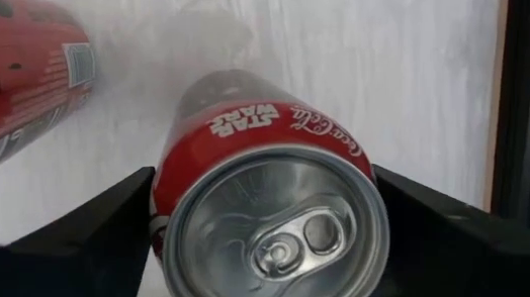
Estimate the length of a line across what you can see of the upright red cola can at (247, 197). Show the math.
True size ≈ 5.6 cm
Endpoints: (151, 197), (380, 197)
Size in pixels = 380 - 151 = 229 px
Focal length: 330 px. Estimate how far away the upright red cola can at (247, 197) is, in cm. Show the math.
Distance from the camera = focal length * true size / size in pixels = 330 * 5.6 / 229 = 8.1 cm
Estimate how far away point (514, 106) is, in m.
0.20
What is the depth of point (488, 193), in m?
0.22
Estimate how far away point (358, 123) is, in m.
0.20
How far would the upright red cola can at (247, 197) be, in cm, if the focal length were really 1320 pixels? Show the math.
Distance from the camera = focal length * true size / size in pixels = 1320 * 5.6 / 229 = 32.3 cm
